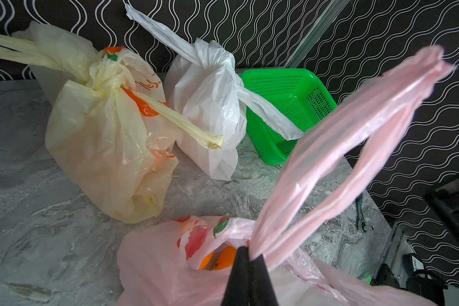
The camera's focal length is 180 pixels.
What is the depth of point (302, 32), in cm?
70.5
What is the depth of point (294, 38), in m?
0.700
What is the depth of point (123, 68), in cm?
21.0
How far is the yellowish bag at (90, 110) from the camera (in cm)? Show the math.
Actual size ≈ 15.2 cm
Opposite edges: (49, 152), (141, 58)
Size in the image = √((141 - 49)² + (152 - 58)²) = 132 px
Distance from the camera = focal length · actual size / size in the image = 180 · 15.2 / 132 = 20.7 cm
